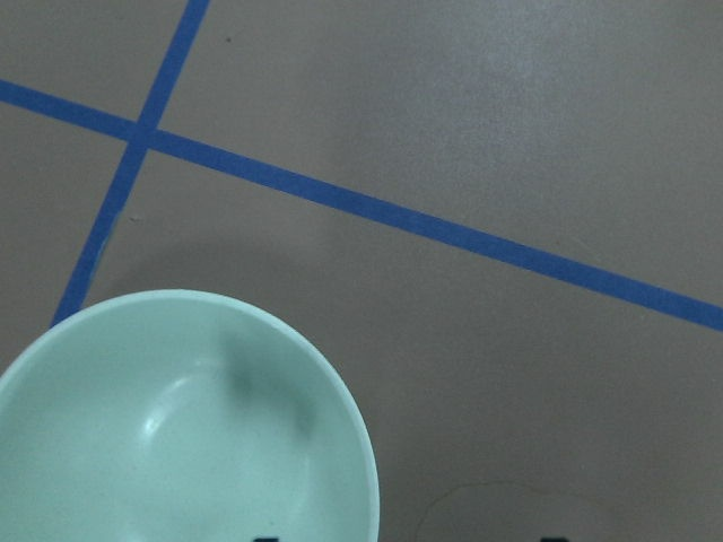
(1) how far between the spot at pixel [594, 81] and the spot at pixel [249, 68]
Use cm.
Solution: That's roughly 15.3 cm.
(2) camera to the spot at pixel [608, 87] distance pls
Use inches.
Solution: Roughly 9.0 in.
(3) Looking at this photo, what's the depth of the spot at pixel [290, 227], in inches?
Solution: Roughly 8.8 in from the viewpoint.
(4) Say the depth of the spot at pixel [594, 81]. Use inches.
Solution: The camera is 9.0 in from the spot at pixel [594, 81].
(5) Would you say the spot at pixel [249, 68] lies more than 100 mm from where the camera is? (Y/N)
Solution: Y
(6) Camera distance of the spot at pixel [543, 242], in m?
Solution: Looks like 0.221 m.
